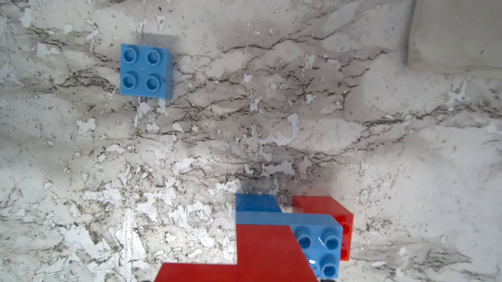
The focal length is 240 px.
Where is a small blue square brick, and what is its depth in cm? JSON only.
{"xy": [146, 61], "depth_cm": 16.7}
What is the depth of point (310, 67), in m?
0.185
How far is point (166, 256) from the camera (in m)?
0.208
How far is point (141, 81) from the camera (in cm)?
16.9
